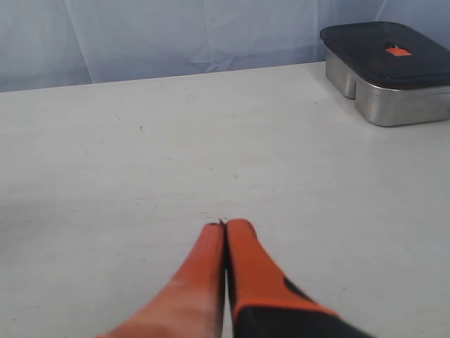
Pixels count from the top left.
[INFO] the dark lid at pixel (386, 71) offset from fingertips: right 211 mm, up 17 mm, forward 355 mm
